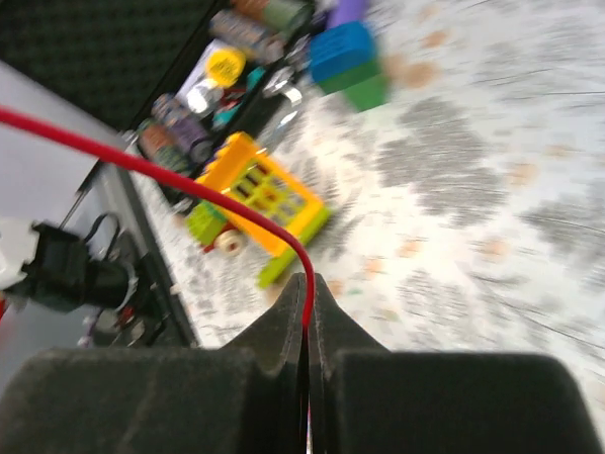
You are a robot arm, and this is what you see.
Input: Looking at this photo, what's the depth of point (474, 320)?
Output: approx. 269 mm
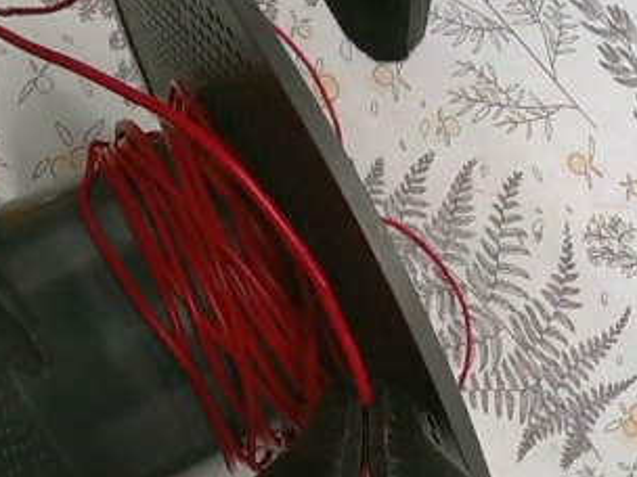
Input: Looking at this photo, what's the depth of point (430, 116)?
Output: approx. 333 mm
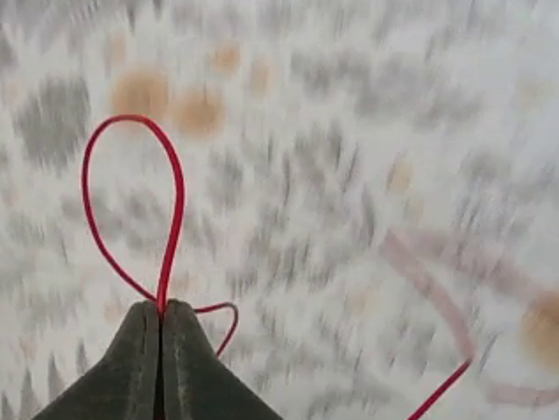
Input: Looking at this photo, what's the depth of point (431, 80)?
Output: approx. 385 mm
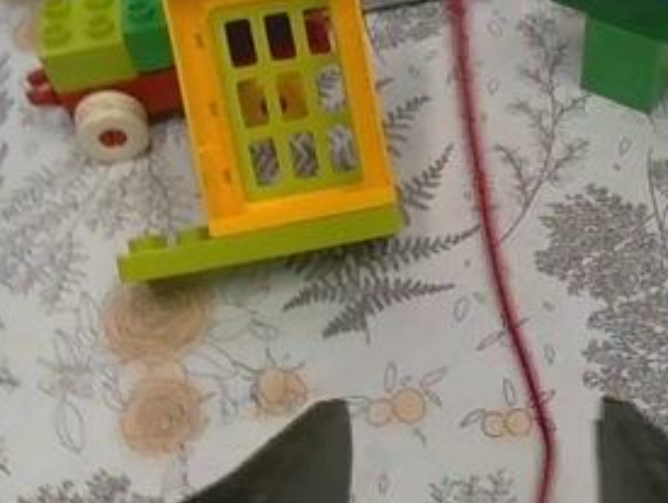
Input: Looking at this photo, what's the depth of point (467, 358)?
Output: approx. 322 mm
